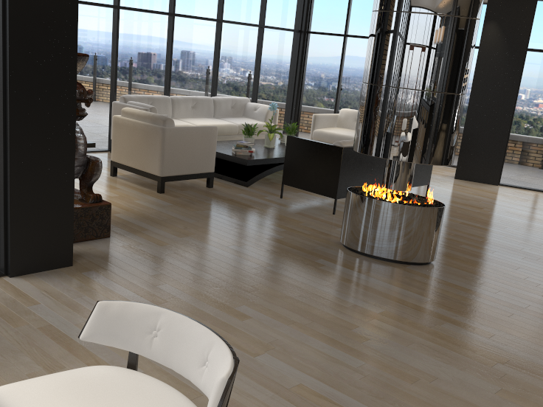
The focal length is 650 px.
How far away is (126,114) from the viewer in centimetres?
769

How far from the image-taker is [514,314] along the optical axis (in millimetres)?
4806

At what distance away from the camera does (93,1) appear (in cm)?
891

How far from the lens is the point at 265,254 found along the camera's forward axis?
5556 mm

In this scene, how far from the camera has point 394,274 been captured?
541 centimetres

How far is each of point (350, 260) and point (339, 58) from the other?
7.09m

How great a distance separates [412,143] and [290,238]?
145 centimetres

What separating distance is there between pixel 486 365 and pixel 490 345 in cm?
32

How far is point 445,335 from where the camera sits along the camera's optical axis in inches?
169

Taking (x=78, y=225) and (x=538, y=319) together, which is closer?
(x=538, y=319)

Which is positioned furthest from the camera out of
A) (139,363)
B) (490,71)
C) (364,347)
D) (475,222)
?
(490,71)

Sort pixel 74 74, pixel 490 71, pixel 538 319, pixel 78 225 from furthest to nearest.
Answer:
pixel 490 71 → pixel 78 225 → pixel 538 319 → pixel 74 74

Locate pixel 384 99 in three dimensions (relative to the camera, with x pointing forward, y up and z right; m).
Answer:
(5.51, 0.86, 0.94)

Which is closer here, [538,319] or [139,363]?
[139,363]

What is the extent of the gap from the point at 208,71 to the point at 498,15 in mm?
4477

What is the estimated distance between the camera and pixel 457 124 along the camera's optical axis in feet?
18.0

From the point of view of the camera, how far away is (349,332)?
4.17 metres

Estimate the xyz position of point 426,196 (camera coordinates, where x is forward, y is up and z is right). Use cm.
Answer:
(570, 6, 134)

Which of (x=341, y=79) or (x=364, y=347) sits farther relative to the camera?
(x=341, y=79)

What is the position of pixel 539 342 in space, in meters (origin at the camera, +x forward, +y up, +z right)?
(4.35, -0.93, 1.78)

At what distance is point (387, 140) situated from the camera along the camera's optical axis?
5538 millimetres

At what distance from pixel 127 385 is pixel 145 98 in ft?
24.8

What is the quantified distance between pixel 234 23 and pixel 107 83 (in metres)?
2.62
